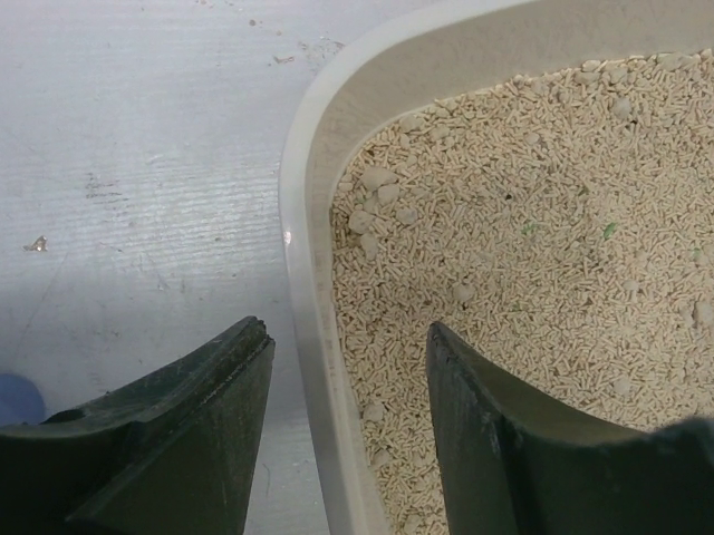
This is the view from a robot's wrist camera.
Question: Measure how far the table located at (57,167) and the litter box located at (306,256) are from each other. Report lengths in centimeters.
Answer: 14.3

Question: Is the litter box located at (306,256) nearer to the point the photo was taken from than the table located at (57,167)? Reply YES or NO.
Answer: YES

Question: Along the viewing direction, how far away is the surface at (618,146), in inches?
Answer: 8.7

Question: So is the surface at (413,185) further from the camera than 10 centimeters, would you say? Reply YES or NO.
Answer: YES

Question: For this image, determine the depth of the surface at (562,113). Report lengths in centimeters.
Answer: 21.4

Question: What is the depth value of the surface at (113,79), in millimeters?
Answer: 218

